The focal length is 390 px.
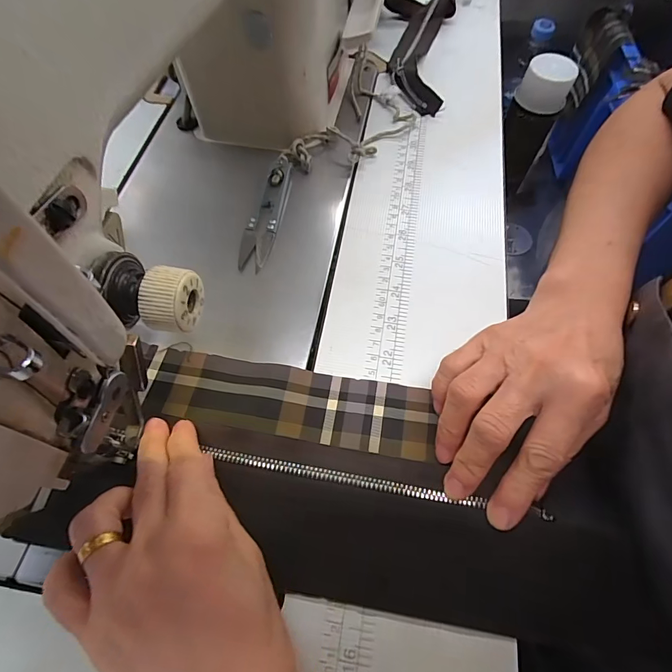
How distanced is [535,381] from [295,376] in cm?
13.0

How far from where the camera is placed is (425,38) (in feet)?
1.340

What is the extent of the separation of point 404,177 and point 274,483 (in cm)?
25.3

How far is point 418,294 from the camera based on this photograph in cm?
27.3

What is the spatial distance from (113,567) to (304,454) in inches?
3.83

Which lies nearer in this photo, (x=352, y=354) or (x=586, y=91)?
(x=352, y=354)

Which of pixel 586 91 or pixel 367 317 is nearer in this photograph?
pixel 367 317

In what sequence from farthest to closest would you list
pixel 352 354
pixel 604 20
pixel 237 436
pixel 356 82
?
pixel 604 20 → pixel 356 82 → pixel 352 354 → pixel 237 436

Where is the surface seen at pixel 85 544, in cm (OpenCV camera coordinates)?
(-10.0, 8.4, 15.8)

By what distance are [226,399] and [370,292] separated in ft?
0.384

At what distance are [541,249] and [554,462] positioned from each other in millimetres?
509

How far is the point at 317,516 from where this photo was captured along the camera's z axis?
0.670ft

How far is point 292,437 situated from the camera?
22.2 cm

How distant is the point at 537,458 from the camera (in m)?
0.187

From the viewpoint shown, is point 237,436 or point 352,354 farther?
point 352,354

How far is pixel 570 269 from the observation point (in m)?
0.240

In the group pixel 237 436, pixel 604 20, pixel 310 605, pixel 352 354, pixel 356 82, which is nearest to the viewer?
pixel 310 605

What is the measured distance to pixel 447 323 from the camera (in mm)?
262

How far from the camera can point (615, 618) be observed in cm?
17.9

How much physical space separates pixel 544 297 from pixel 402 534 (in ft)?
0.521

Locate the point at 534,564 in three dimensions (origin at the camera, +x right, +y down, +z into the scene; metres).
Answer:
(0.098, 0.113, 0.195)

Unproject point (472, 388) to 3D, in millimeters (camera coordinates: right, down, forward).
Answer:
(68, 26, 196)

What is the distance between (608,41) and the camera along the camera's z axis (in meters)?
0.534
